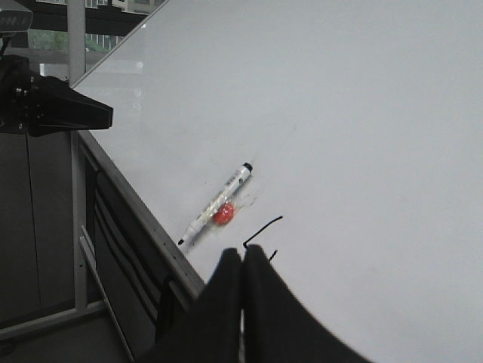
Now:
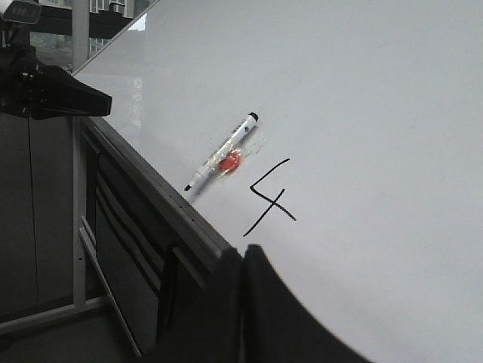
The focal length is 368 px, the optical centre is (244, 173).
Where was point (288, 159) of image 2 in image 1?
[281, 216]
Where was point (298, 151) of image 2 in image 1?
[291, 209]
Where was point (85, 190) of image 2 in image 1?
[85, 200]
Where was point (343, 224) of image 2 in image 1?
[332, 299]
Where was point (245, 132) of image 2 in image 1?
[239, 184]
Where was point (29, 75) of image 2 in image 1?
moved
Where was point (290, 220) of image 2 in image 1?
hidden
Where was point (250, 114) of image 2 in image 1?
[245, 165]
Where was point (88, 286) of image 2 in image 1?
[90, 290]
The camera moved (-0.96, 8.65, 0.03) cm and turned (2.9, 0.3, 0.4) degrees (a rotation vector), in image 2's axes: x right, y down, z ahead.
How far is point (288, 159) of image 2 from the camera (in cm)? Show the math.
Match in image 1: (281, 216)
Lens distortion: small
Corrected for the turn = (281, 216) rotated by (-2.9, -0.3, -0.4) degrees = (280, 235)
Disparity in y = 235 - 159 = 76 px
Pixels from centre = 235 - 173 = 62 px
Depth = (focal length * move down - pixels from centre * move ahead) / disparity = (368 * 8.65 - 62 * 0.03) / 76 = (3183.2 - 1.86) / 76 = 3181.34 / 76 = 41.9 cm
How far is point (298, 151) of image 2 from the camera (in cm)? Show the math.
Match in image 1: (291, 209)
Lens distortion: small
Corrected for the turn = (291, 209) rotated by (-2.9, -0.3, -0.4) degrees = (290, 228)
Disparity in y = 228 - 151 = 77 px
Pixels from centre = 228 - 173 = 55 px
Depth = (focal length * move down - pixels from centre * move ahead) / disparity = (368 * 8.65 - 55 * 0.03) / 77 = (3183.2 - 1.65) / 77 = 3181.55 / 77 = 41.3 cm
